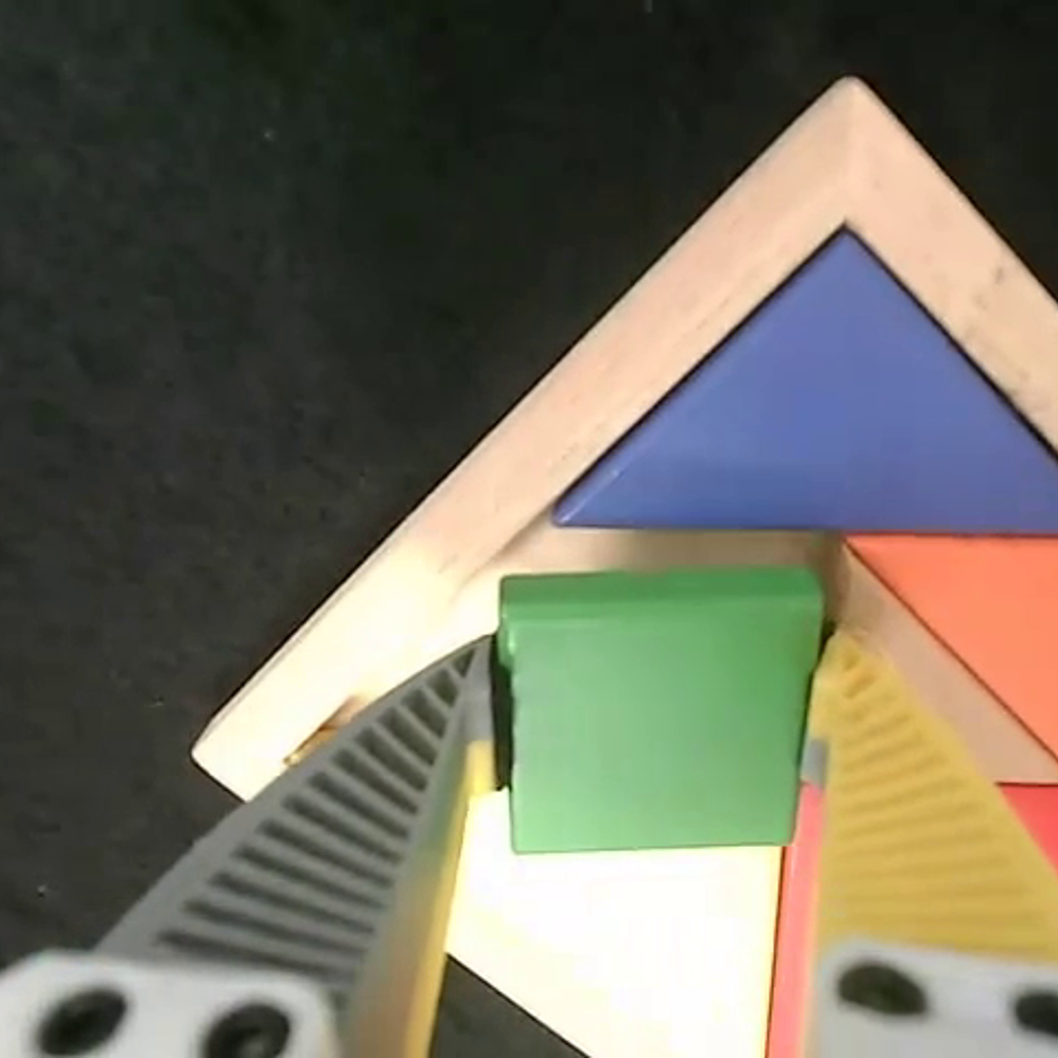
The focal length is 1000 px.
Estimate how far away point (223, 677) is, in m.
0.14
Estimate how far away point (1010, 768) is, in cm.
13.4
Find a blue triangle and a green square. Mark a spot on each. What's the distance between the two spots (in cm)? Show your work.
Blue triangle: pixel (834, 413), depth ≈ 11.5 cm
Green square: pixel (657, 684), depth ≈ 11.4 cm
Offset in the image plane ≈ 3.7 cm
Depth offset = 11.5 − 11.4 = 0.1 cm
Total distance = √(offset in the image plane² + depth offset²) = √(3.7² + 0.1²) = 3.7 cm
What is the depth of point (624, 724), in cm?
11.6
